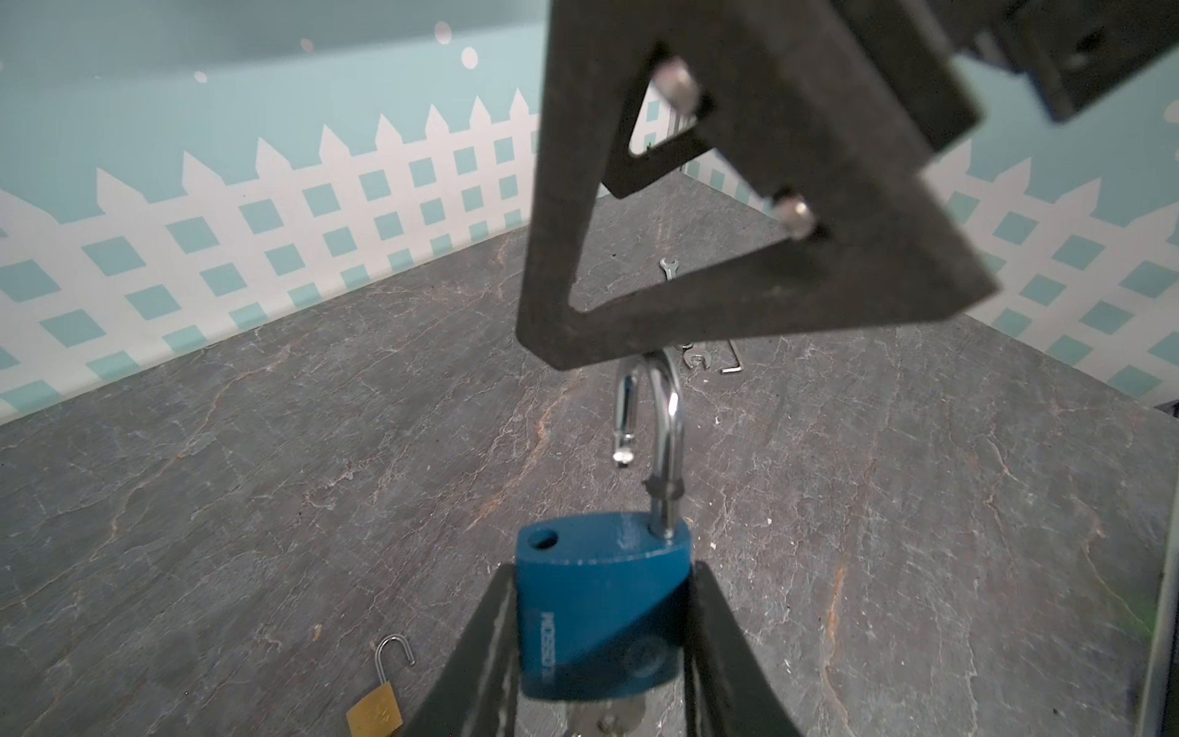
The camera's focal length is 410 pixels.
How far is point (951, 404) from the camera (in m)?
0.42
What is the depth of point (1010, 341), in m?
0.49
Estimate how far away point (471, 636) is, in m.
0.07
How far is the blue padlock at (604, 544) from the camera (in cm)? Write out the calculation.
Physical size ~ 3.7 cm
Edge pixels: (517, 546), (692, 542)
Size in pixels = sqrt((692 - 517)**2 + (546 - 542)**2) = 175 px
Distance = focal length * physical size / size in pixels = 410 * 3.7 / 175 = 8.7 cm
